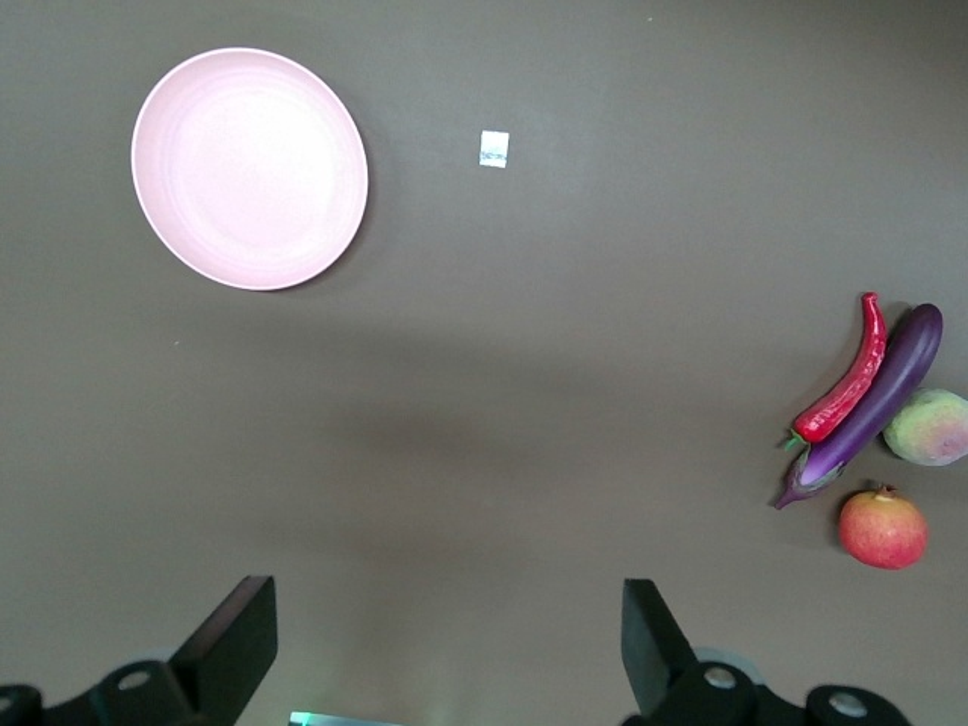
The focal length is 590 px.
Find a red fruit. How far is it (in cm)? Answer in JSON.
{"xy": [882, 528], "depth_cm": 58.2}
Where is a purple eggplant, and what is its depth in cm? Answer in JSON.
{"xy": [915, 341], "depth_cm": 55.8}
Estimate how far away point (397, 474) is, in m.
0.602
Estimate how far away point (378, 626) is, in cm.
64.6
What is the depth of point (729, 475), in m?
0.619
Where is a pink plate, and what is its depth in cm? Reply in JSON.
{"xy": [250, 158], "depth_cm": 51.9}
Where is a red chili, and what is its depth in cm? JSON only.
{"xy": [814, 424], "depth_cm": 58.3}
